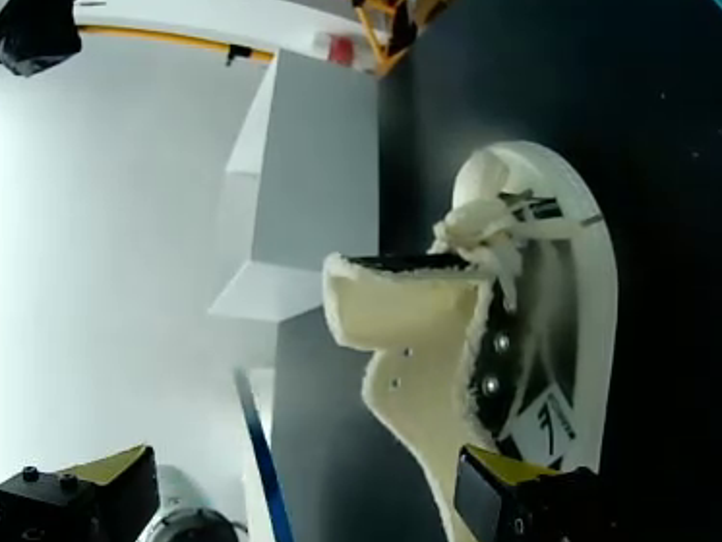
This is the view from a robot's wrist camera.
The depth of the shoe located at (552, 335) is 6.9 inches.
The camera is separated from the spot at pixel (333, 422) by 18.9 inches.
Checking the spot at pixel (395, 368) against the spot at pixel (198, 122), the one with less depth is the spot at pixel (395, 368).
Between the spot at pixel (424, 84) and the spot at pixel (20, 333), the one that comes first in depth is the spot at pixel (424, 84).
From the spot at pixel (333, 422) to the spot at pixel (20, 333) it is 55.5 inches.
